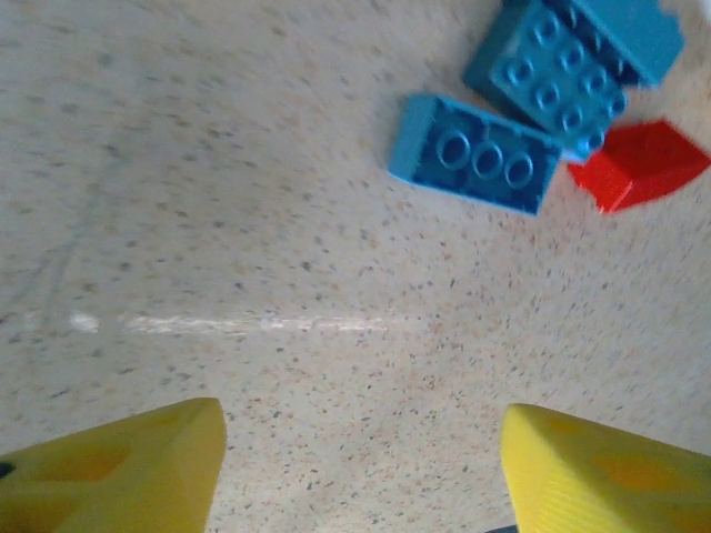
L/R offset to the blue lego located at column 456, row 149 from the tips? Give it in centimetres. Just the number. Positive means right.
+3
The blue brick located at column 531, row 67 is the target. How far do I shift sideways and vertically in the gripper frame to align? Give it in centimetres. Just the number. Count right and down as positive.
+6, -7
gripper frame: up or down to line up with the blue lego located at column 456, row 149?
up
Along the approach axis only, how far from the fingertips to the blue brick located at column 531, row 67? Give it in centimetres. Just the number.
10
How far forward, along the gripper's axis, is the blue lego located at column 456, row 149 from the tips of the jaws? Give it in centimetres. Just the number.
9
